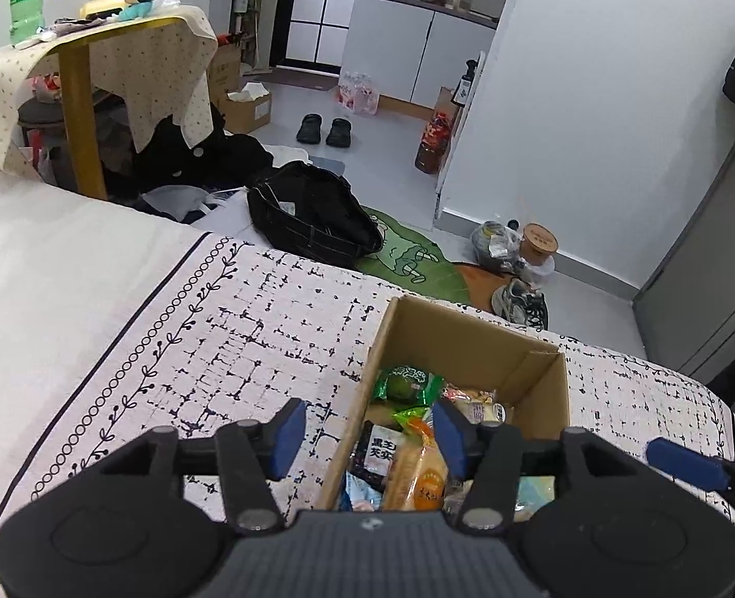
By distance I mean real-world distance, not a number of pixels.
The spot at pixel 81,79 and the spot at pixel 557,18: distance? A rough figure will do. It comes to 49 in.
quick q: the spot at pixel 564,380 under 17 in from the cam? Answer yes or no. yes
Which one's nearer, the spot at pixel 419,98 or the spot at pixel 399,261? It looks like the spot at pixel 399,261 is nearer.
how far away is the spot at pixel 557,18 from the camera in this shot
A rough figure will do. Depth: 32 in.
